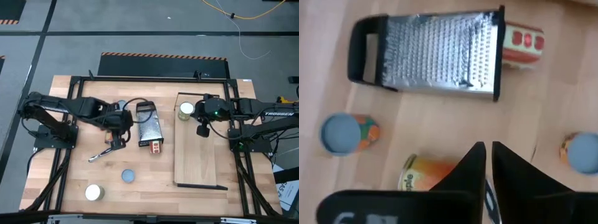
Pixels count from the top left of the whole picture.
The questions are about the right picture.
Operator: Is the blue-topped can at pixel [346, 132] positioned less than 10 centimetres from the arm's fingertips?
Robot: no
